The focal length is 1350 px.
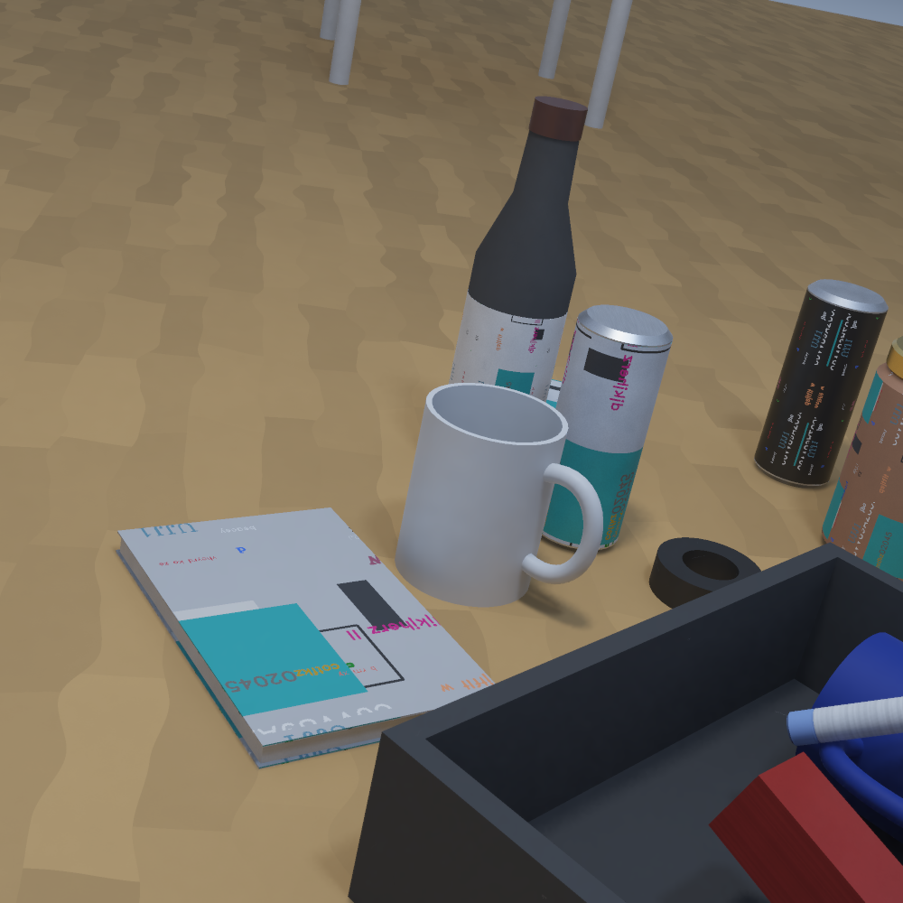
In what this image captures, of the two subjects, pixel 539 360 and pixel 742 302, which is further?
pixel 742 302

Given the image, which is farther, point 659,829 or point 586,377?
point 586,377

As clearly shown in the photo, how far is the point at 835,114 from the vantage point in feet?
8.525

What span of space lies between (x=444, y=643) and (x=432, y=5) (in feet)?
8.292

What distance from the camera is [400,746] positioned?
1.501ft

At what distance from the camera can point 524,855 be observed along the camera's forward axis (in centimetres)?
42.3

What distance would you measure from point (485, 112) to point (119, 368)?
1.165 m

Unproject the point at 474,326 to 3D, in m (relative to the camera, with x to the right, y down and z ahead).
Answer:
(0.013, -0.072, 0.781)

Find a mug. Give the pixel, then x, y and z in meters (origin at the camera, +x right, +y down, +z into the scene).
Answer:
(488, 497), at (0.019, 0.023, 0.668)

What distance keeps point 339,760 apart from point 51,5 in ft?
5.812

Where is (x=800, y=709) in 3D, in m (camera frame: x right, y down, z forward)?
(0.171, 0.126, 0.661)

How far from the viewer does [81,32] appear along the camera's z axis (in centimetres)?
189.9

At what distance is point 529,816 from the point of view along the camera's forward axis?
21.44 inches

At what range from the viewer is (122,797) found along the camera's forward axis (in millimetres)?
518

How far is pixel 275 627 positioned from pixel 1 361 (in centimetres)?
34.0

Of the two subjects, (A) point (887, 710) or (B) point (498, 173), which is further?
(B) point (498, 173)

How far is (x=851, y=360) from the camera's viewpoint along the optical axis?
2.868 ft

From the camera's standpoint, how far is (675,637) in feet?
1.864
